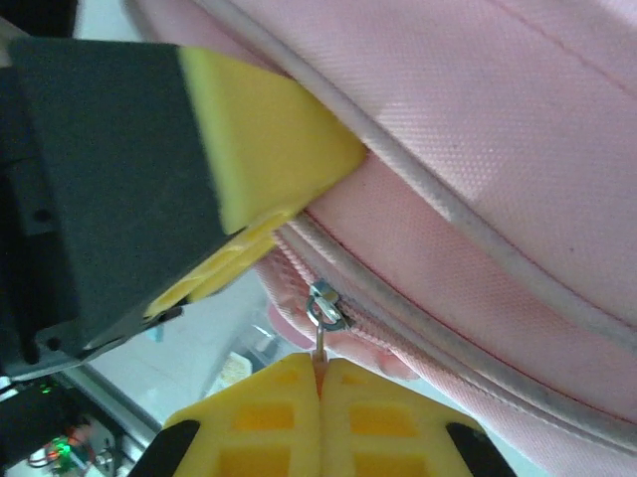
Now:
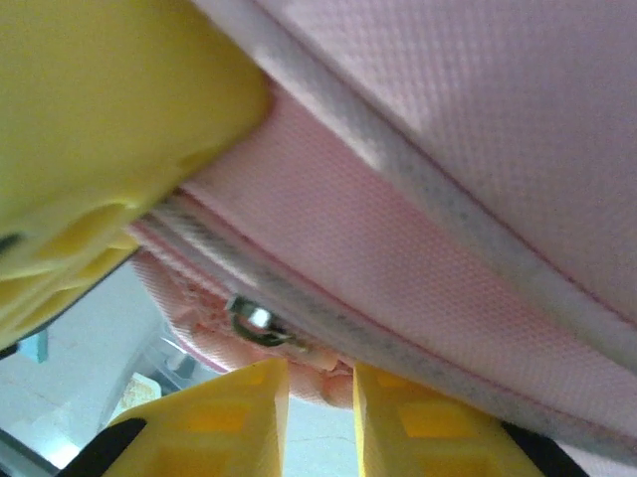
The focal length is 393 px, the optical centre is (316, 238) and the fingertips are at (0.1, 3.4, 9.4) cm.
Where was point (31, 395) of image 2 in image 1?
[150, 368]
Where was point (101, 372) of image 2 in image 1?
[204, 351]
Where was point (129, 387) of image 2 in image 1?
[227, 362]
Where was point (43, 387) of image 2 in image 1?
[159, 362]
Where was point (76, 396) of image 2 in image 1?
[183, 369]
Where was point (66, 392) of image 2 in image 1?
[176, 366]
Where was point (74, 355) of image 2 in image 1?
[183, 337]
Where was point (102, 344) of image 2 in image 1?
[205, 329]
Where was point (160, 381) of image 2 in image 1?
[251, 358]
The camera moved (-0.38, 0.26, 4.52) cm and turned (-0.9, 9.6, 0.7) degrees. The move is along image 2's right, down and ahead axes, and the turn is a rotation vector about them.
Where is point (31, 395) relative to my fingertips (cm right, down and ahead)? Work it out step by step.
In image 1: (150, 368)
Lens distortion: small
Without the rotation = (150, 368) rotated by (0.9, -9.6, -0.7) degrees = (69, 375)
Disparity in x = 69 − 31 = 38 px
Pixels from centre = 69 − 316 = -247 px
Depth = (focal length × move right − pixels from centre × move ahead) ÷ disparity = (393 × (-0.38) − (-247) × 4.52) ÷ 38 = (-149.34 − (-1116.44)) ÷ 38 = 967.1 ÷ 38 = 25.4 cm
Right of the camera ≈ -18.8 cm
Down from the camera ≈ 10.3 cm
From the fingertips = (right, down, depth) − fingertips = (-18.8, 10.3, 25.4) − (0.1, 3.4, 9.4) = (-18.9, 6.9, 16.0) cm
Would the fingertips close on that exact spot? no
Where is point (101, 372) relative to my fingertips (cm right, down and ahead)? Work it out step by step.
In image 1: (204, 351)
Lens distortion: small
Without the rotation = (204, 351) rotated by (0.9, -9.6, -0.7) degrees = (131, 353)
Disparity in x = 131 − 101 = 30 px
Pixels from centre = 131 − 316 = -185 px
Depth = (focal length × move right − pixels from centre × move ahead) ÷ disparity = (393 × (-0.38) − (-185) × 4.52) ÷ 30 = (-149.34 − (-836.2)) ÷ 30 = 686.86 ÷ 30 = 22.9 cm
Right of the camera ≈ -12.7 cm
Down from the camera ≈ 7.9 cm
From the fingertips = (right, down, depth) − fingertips = (-12.7, 7.9, 22.9) − (0.1, 3.4, 9.4) = (-12.8, 4.5, 13.5) cm
Would the fingertips close on that exact spot? no
